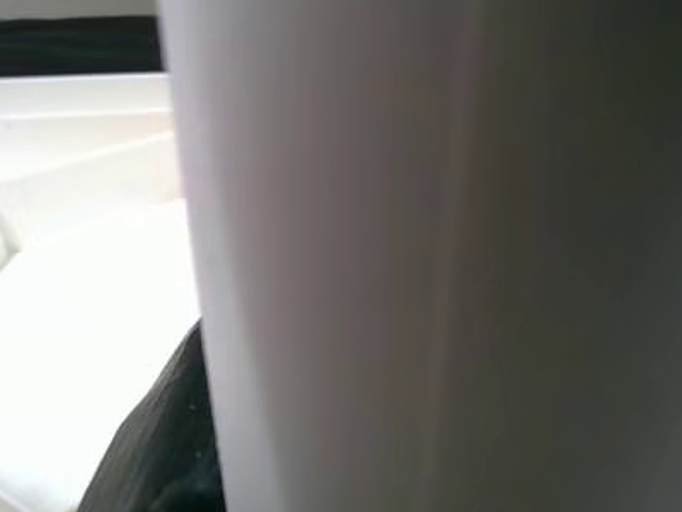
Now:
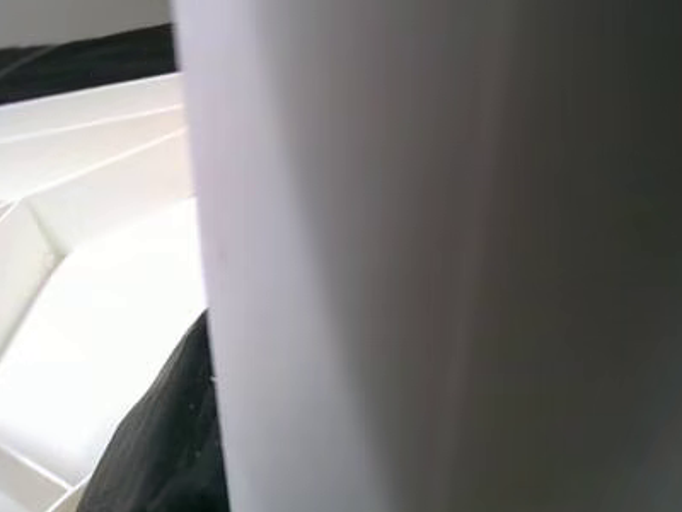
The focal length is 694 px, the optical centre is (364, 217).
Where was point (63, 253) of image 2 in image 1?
[16, 249]
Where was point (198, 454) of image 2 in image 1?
on the gripper
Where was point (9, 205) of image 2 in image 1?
out of view
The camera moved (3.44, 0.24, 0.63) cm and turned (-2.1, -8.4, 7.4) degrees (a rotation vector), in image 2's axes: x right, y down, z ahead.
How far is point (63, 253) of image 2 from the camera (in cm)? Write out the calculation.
In image 1: (16, 249)
Lens distortion: small
Corrected for the turn = (16, 249) rotated by (2.1, 8.4, -7.4) degrees = (141, 258)
Shift in x = 141 - 63 = 78 px
Pixels from centre = 141 - 364 = -223 px
Depth = (focal length * move right - pixels from centre * move ahead) / shift = (694 * 3.44 - (-223) * 0.63) / 78 = (2387.36 - (-140.49)) / 78 = 2527.85 / 78 = 32.4 cm
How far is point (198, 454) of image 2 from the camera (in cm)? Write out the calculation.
In image 1: it moves with the camera, so can't triangulate
Depth: about 6.5 cm
